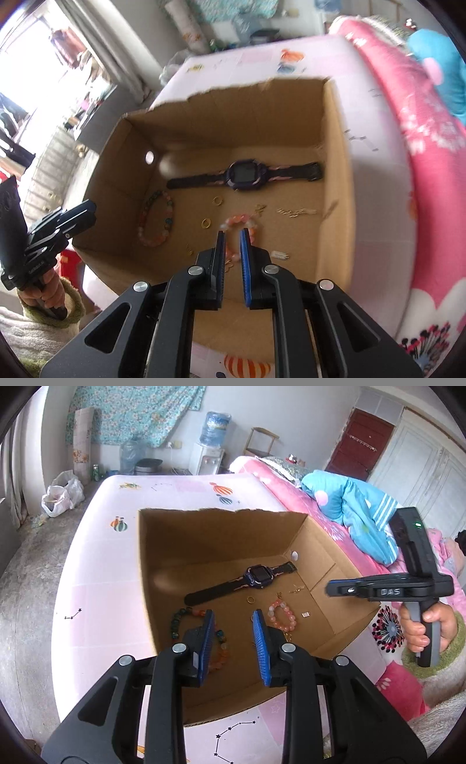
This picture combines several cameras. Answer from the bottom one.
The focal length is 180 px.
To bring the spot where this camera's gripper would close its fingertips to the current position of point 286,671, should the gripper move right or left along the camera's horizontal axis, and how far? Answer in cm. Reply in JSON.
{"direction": "right", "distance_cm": 2.3}

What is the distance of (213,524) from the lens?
246 millimetres

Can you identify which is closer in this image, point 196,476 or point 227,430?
point 196,476

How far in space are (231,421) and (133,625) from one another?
210.4 cm

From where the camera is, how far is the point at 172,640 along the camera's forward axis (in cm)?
20.4

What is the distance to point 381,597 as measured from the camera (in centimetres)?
13.2

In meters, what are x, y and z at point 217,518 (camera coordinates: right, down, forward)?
(-0.024, -0.074, 0.241)

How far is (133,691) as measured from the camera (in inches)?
2.06

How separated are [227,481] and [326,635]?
1.856ft

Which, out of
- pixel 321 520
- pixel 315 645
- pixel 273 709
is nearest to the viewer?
pixel 273 709

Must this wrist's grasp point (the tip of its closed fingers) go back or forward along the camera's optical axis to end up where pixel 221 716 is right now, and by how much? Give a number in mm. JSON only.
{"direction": "back", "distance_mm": 47}

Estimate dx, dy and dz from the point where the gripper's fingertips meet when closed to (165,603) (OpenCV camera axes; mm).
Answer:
(-96, 11, 106)

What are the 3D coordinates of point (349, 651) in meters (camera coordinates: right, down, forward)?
(0.223, 0.157, 0.270)

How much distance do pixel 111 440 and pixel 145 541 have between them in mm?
1836

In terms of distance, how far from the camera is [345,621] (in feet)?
0.883

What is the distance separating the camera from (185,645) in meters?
0.077

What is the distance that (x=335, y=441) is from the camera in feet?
6.651

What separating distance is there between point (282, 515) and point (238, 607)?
172 millimetres

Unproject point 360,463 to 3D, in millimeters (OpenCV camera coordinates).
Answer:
(1935, -1655, 1862)

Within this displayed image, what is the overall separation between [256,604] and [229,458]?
6.791 ft

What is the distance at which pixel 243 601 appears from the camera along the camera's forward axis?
0.279 metres

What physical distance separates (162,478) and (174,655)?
23.09 inches

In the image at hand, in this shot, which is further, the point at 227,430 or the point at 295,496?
the point at 227,430

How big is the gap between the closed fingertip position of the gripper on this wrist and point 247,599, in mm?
155

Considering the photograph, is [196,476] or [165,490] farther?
[196,476]

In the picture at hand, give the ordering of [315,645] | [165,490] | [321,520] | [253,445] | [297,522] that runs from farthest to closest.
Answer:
[253,445], [321,520], [165,490], [297,522], [315,645]

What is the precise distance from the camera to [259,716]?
0.171 metres
